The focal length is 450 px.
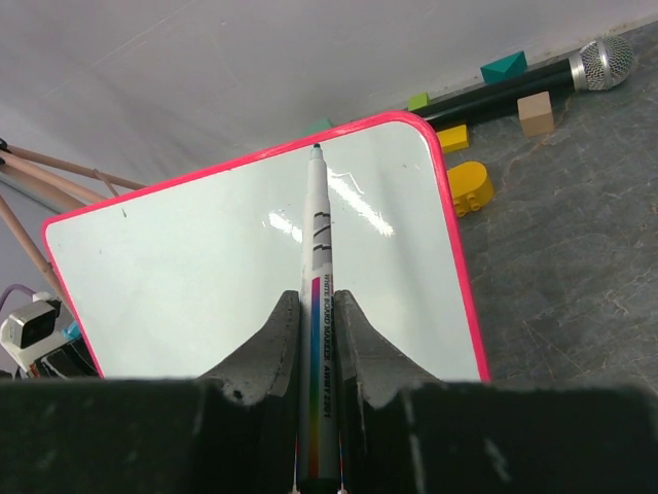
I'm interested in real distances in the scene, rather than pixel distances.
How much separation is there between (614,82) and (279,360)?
49.1cm

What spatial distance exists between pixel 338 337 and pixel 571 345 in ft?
1.068

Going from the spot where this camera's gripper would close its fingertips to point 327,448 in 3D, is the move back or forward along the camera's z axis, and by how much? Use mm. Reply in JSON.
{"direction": "back", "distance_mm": 56}

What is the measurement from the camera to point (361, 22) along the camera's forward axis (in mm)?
532

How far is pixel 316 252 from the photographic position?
142 millimetres

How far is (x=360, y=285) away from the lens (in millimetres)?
282

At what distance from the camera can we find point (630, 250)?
375mm

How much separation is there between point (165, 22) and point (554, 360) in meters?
0.585

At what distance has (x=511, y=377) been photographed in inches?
14.81

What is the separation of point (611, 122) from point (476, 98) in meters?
0.136

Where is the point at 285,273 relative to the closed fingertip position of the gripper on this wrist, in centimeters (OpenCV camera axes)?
(-2.7, 0.0, 15.3)

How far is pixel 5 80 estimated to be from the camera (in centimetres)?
68.2

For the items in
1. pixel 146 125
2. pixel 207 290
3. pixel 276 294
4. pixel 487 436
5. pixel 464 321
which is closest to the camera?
pixel 487 436

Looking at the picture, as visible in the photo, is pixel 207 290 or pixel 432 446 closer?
pixel 432 446

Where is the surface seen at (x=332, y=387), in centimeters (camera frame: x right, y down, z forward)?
(0.1, 3.3, 10.4)

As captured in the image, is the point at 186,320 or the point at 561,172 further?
the point at 561,172

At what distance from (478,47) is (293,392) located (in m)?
0.560

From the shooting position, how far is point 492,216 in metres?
0.456

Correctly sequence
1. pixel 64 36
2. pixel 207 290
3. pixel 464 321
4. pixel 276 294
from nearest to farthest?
pixel 464 321
pixel 276 294
pixel 207 290
pixel 64 36

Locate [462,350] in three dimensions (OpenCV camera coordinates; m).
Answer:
(0.081, 0.063, 0.270)

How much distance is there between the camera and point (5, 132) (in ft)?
2.566

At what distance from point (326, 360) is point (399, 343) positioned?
0.596 feet

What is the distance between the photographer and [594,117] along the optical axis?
1.475 ft

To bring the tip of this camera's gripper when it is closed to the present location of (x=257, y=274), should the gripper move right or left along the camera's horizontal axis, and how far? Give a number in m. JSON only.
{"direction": "left", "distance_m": 0.047}

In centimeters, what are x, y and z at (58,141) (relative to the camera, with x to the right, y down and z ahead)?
(-48.6, -18.9, 78.7)

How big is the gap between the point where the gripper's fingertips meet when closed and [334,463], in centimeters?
6.5
